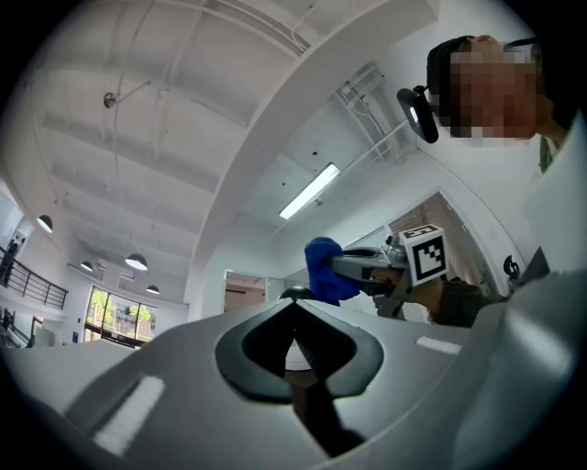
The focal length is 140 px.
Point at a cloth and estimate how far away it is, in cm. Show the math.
Location: (326, 268)
Opposite edges: (312, 240), (340, 300)
Span in pixels = √((340 - 312)² + (300 - 240)²) = 66 px
Real span ≈ 11.4 cm
Distance from the camera = focal length · real span / span in pixels = 140 · 11.4 / 66 = 24.2 cm
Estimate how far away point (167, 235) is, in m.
2.667
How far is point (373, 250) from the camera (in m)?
0.246
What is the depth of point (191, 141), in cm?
156.9
